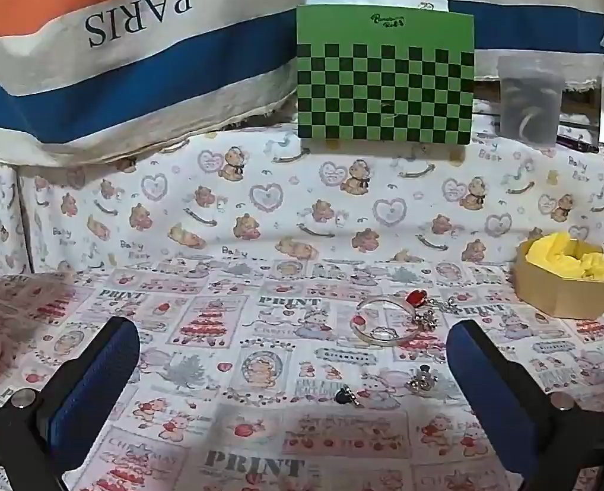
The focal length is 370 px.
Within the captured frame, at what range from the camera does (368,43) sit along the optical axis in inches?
11.61

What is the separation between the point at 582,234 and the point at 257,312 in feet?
1.359

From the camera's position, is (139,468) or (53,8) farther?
(53,8)

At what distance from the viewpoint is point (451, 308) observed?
31.2cm

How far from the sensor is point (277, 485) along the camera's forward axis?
0.158 metres

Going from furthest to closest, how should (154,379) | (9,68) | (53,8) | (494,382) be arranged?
(9,68) > (53,8) > (154,379) > (494,382)

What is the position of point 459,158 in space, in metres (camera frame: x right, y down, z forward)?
(0.168, -0.090, 0.354)

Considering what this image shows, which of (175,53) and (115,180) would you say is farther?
(115,180)

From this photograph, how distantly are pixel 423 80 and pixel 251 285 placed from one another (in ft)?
0.848

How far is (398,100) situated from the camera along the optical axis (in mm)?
317

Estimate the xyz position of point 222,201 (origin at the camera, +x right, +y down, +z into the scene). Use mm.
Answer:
(-89, -48, 396)

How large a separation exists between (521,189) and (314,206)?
0.243 m

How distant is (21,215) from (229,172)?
354 mm

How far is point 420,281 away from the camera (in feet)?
1.196

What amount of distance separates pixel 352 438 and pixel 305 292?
0.167m

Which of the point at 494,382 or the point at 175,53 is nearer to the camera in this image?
the point at 494,382

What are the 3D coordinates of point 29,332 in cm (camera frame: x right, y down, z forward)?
(-25.2, 8.8, 26.4)

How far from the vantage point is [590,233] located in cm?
36.7

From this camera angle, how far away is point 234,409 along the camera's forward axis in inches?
8.23

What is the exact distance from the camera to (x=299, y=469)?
0.550 ft

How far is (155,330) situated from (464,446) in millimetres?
247

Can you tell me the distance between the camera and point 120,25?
291 millimetres

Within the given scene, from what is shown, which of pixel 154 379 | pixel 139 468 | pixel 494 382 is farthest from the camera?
pixel 154 379
